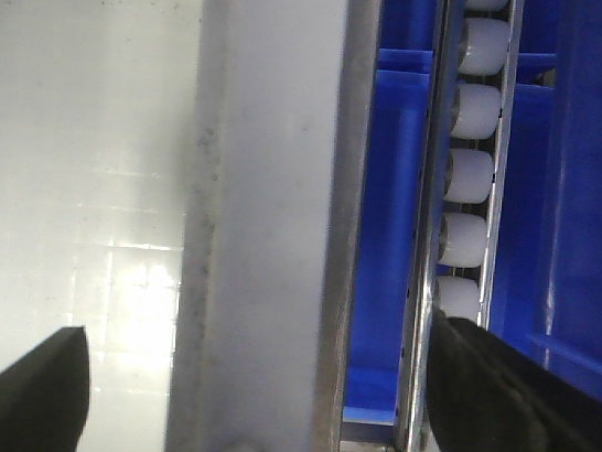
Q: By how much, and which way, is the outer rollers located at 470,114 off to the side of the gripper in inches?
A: 4.5in to the right.
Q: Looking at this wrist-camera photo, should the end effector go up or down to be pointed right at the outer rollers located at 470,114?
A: Up.
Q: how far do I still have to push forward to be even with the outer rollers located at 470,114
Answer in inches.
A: 8.0in.
